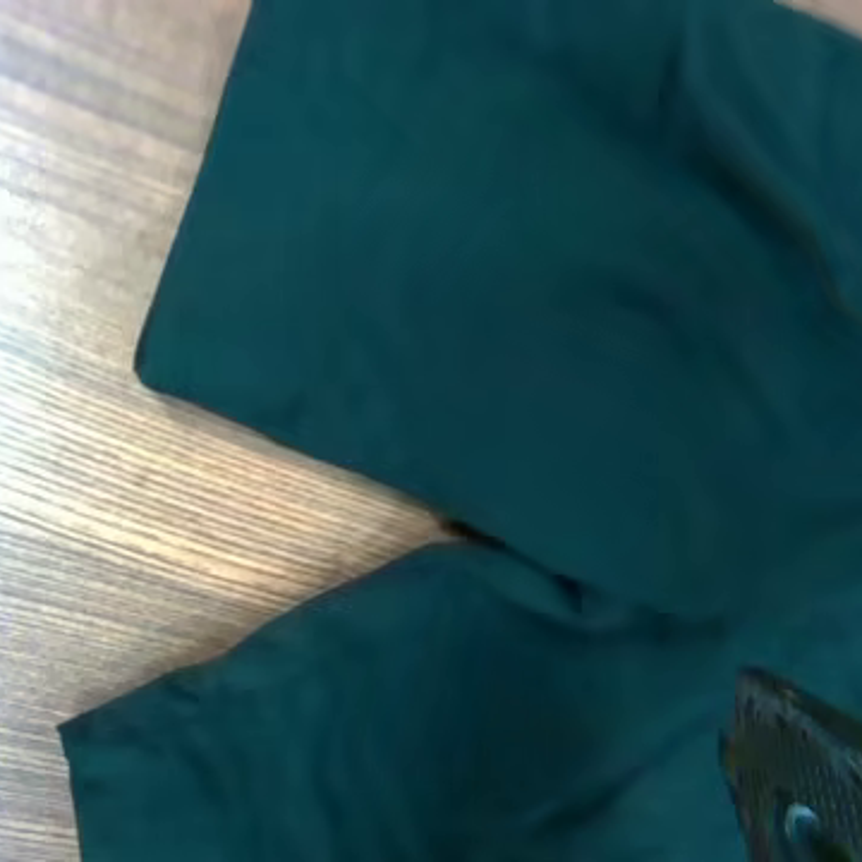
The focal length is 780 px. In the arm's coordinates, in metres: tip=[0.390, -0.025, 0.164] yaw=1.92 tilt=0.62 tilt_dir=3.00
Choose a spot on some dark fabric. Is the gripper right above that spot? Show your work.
Dark fabric: pixel (630, 271)
Where the gripper would land: (179, 573)
Error right in the image ~ 0.183 m
Error up in the image ~ 0.123 m
Image right, in the arm's axes = (cos(yaw), sin(yaw)) = (cos(1.92), sin(1.92)) = (-0.342, 0.940)
Image up, in the arm's axes = (-sin(yaw), cos(yaw)) = (-0.940, -0.342)
Move = error right * image right + error up * image up = 0.183 * (-0.342, 0.940) + 0.123 * (-0.940, -0.342) = (-0.178, 0.130) m
New position = tip + move = (0.390, -0.025) + (-0.178, 0.130) = (0.212, 0.105) m
Length of the move = sqrt((-0.178)**2 + 0.130**2) = 0.220 m
Lined up (within 0.02 m)? 0.220 >= 0.02, so no
